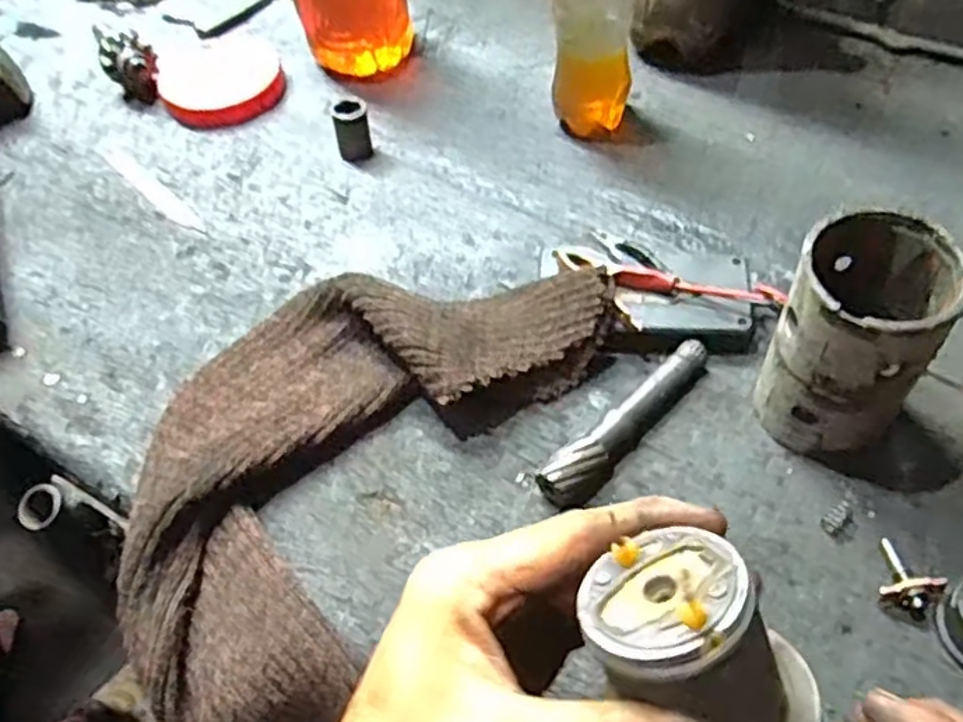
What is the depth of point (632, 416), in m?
0.41
